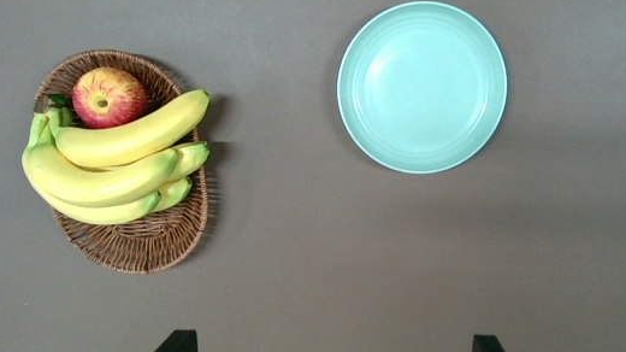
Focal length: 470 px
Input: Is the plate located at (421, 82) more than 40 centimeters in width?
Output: no
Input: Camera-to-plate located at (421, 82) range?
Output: 56.1 centimeters
